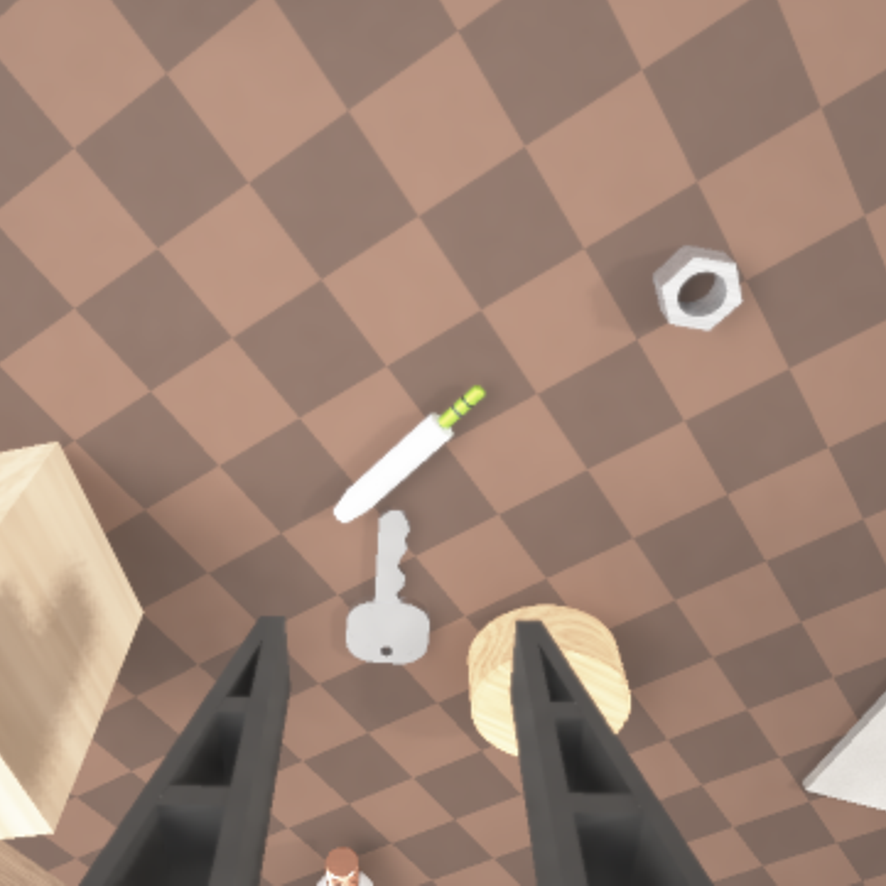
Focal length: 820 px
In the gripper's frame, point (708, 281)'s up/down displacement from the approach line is 47 millimetres up.
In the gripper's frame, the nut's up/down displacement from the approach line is 43 millimetres up.
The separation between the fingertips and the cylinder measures 95 millimetres.
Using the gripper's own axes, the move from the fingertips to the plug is 1 millimetre to the right, 1 millimetre up and 68 millimetres forward.
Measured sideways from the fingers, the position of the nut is 70 millimetres to the right.
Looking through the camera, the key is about 241 millimetres away.
